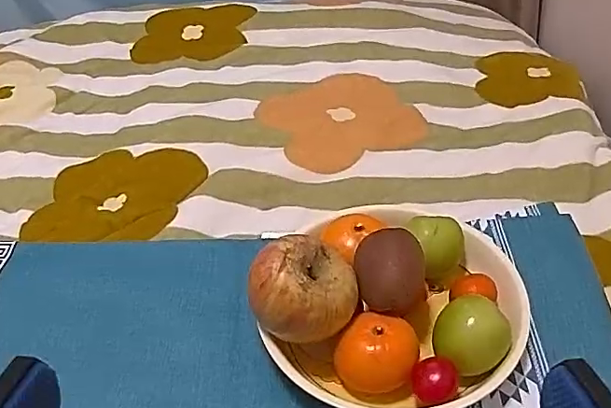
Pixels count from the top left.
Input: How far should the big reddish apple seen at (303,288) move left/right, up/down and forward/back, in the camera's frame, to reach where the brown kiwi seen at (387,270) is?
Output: right 56 mm, then up 7 mm, then forward 28 mm
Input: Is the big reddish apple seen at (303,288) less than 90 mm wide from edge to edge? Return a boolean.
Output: true
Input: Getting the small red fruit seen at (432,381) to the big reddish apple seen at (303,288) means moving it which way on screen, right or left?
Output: left
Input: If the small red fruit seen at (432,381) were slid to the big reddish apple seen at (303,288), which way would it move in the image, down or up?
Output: up
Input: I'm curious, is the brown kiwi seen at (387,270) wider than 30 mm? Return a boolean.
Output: true
